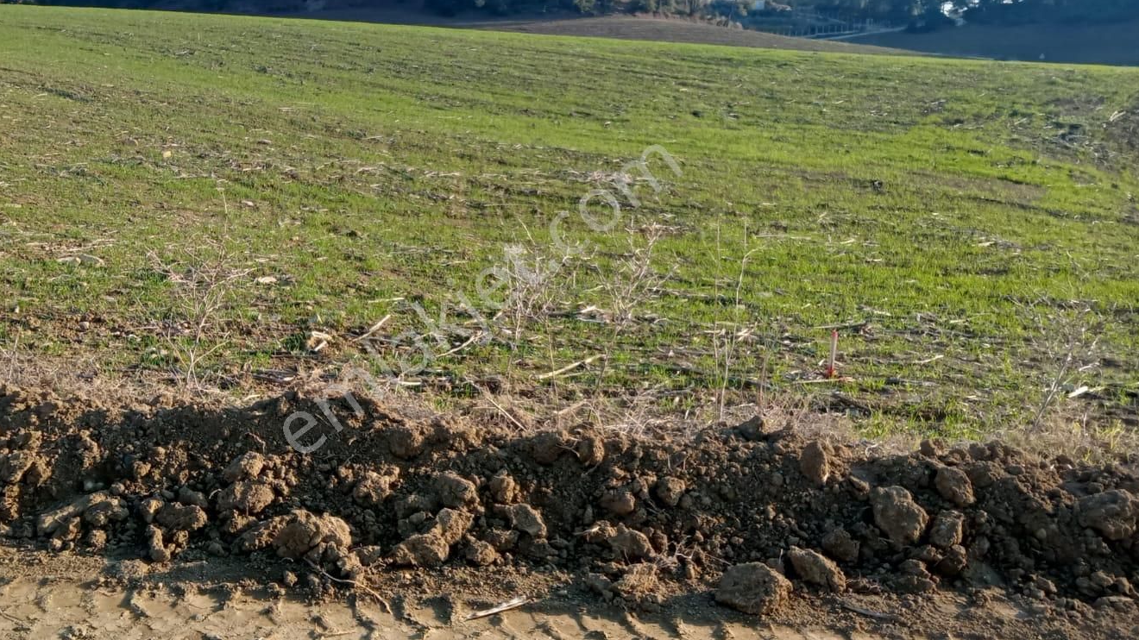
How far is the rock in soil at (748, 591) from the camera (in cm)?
406.6
